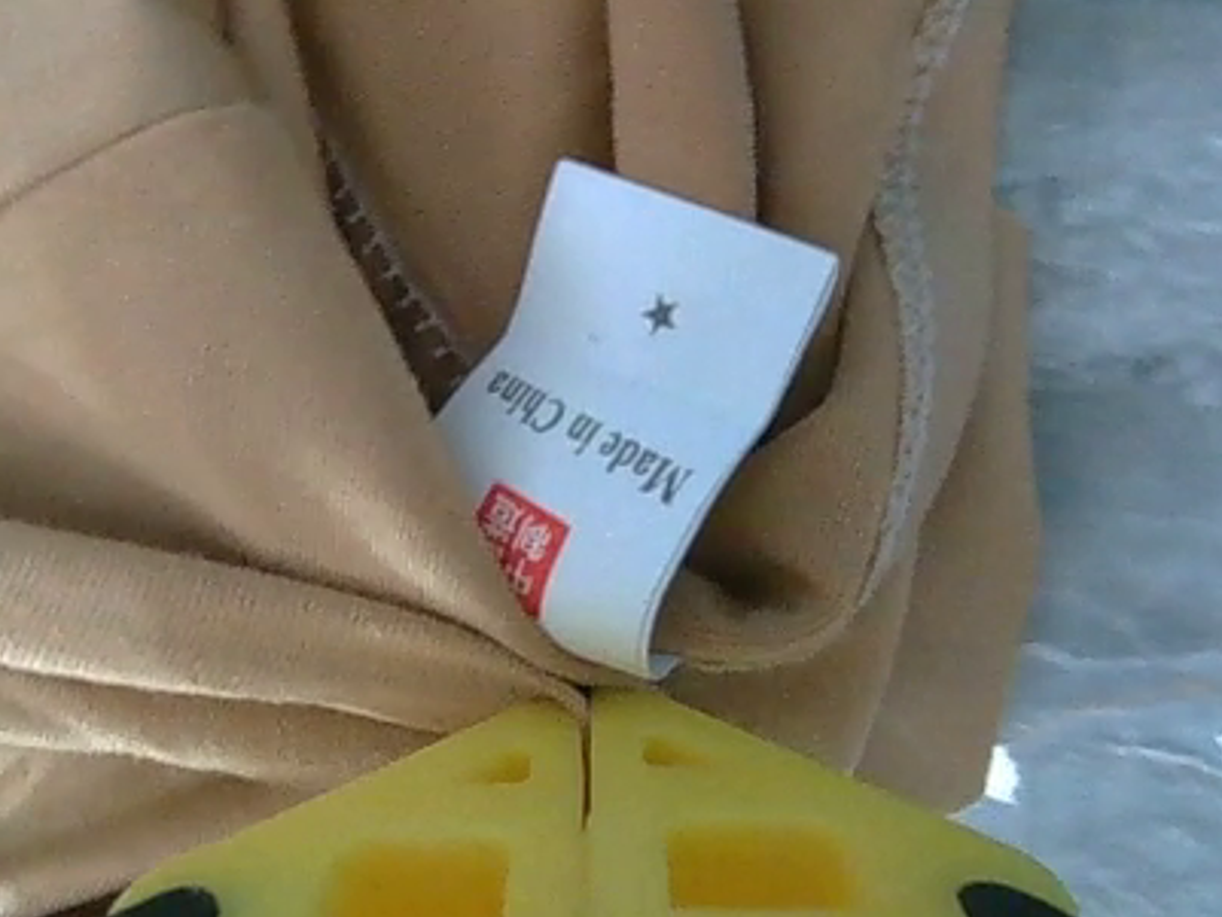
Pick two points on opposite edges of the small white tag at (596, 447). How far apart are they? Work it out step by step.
Actual size ≈ 3.0 cm
Opposite edges: (529, 608), (696, 209)
Size in pixels = √((696 - 529)² + (608 - 209)²) = 433 px
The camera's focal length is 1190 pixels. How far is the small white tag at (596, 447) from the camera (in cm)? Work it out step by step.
Depth = focal length × actual size / size in pixels = 1190 × 3.0 / 433 = 8.2 cm
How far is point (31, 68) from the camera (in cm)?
8.6
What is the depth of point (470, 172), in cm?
9.5
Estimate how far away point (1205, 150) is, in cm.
10.3
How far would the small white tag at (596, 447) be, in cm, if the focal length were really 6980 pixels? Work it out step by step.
Depth = focal length × actual size / size in pixels = 6980 × 3.0 / 433 = 48.4 cm
